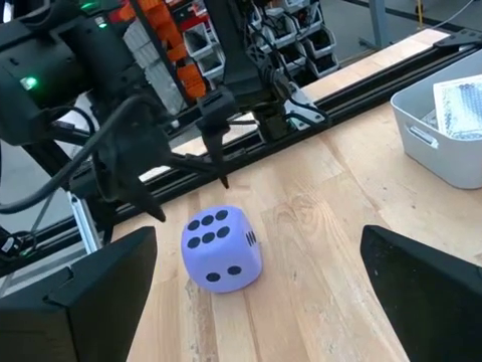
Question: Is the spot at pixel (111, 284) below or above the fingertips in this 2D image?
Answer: Below.

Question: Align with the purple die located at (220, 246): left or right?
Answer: Left.

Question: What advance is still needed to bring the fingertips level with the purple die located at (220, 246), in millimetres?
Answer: ~209 mm.

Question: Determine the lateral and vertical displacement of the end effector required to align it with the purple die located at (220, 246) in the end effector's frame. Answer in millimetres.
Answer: Left 18 mm and down 133 mm.

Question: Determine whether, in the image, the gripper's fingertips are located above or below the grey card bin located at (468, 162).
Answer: Below.

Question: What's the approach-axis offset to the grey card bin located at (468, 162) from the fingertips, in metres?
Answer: ~0.238 m.

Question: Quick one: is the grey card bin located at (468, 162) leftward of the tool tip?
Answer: No.

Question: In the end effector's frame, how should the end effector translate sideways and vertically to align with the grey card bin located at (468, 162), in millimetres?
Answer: Right 249 mm and down 46 mm.

